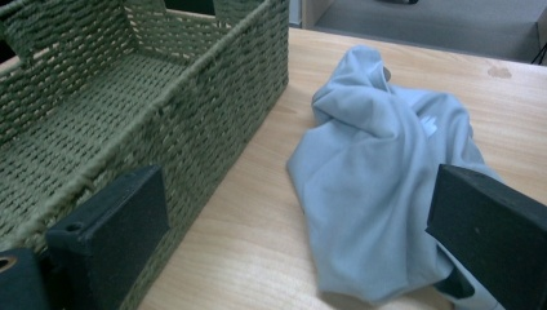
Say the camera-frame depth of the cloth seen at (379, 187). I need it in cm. 17.7 centimeters.
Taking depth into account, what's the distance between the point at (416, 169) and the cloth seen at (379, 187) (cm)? 2.5 centimeters.
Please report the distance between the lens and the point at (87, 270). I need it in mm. 57 millimeters.
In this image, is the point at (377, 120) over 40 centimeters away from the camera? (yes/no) No.
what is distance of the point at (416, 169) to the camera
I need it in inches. 6.9 inches.
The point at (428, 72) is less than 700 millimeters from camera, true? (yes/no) Yes.
